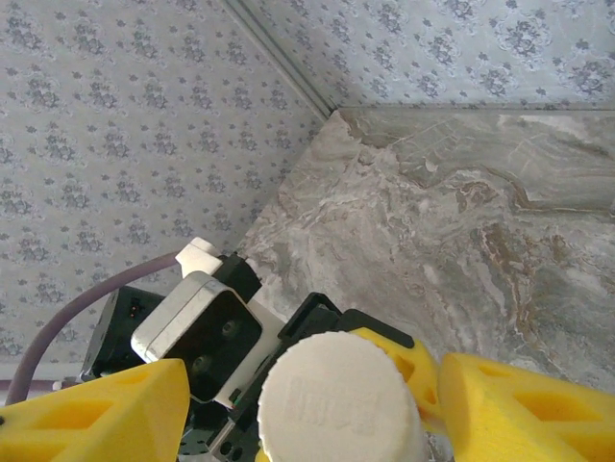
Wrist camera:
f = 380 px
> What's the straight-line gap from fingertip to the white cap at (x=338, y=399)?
Close to 0.8 inches.
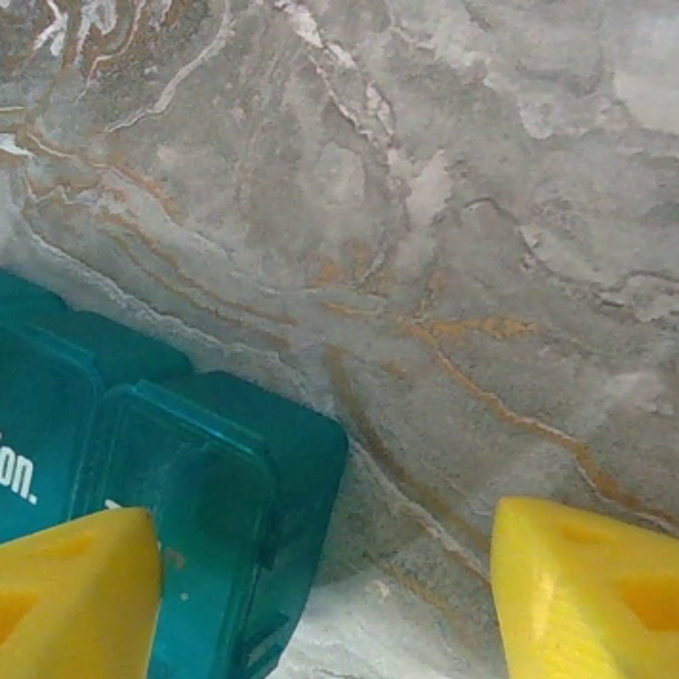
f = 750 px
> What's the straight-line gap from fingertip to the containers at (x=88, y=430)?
Close to 1.4 inches.
